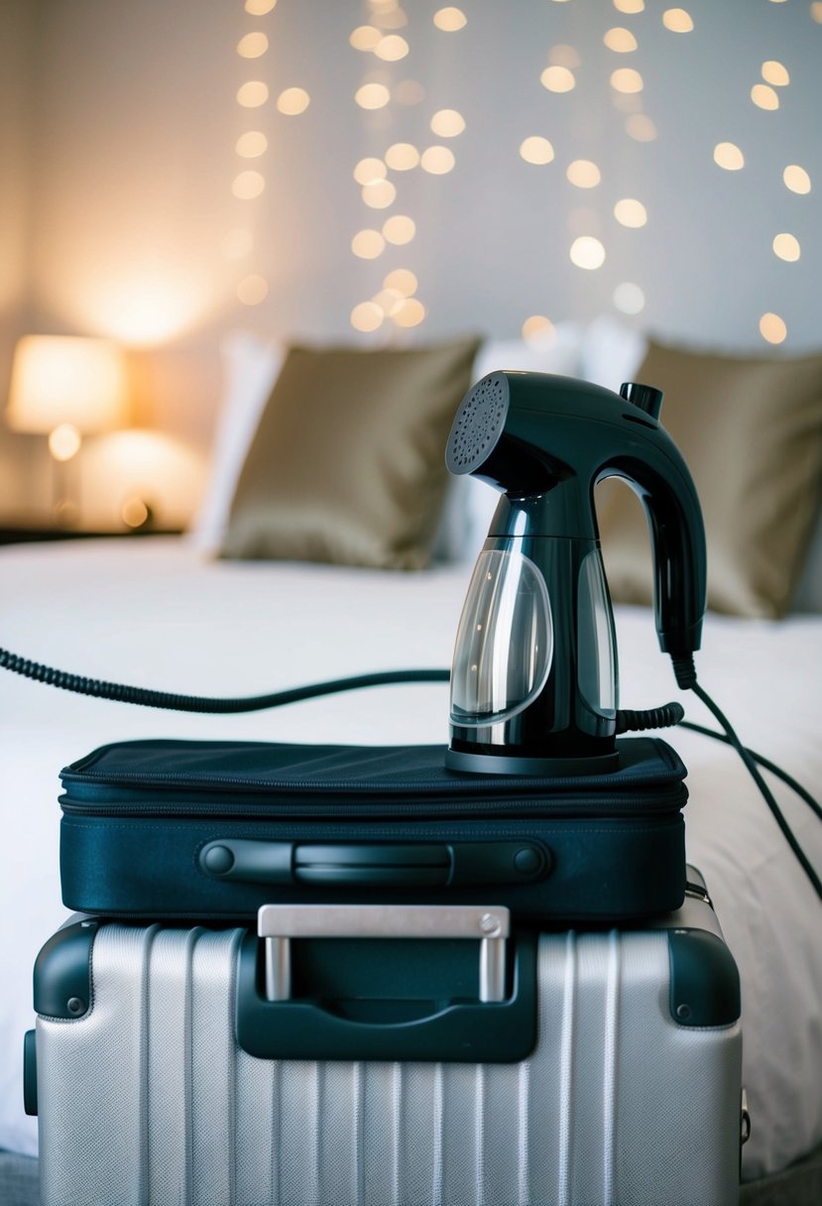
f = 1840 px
how far between the perforated steam plate @ (477, 423) and the olive green pillow @ (351, 457)

1.61 m

In this picture, how far from the camera is pixel (562, 398)?

1.24 m

Depth to the perforated steam plate, please.

1.25 m

What's the camera depth reading for the olive green pillow @ (351, 457)?

2.84 m

Next, the distance between the black soft-sided suitcase @ (364, 829) and the handheld garment steamer @ (562, 570).

0.23 m

Give me the depth of the black soft-sided suitcase @ (364, 829).

1.16 m

depth from camera for the handheld garment steamer

1.24 m

